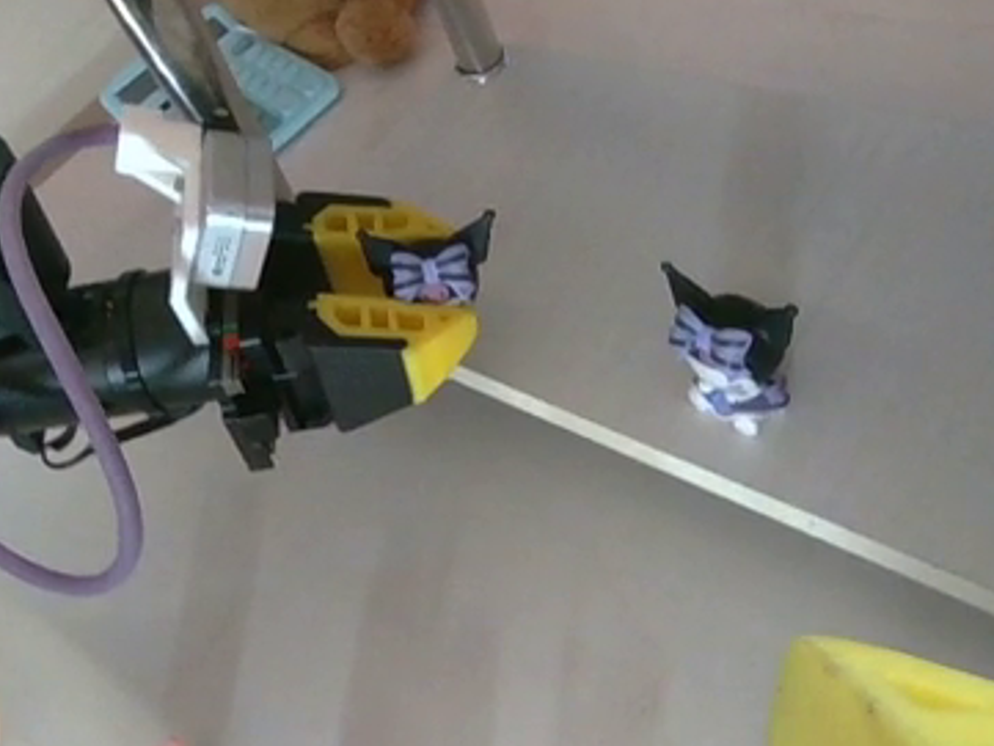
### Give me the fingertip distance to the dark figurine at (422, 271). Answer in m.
About 0.325 meters.

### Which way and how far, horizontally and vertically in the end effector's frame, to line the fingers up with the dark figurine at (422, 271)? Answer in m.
0.017 meters to the right / 0.103 meters down.

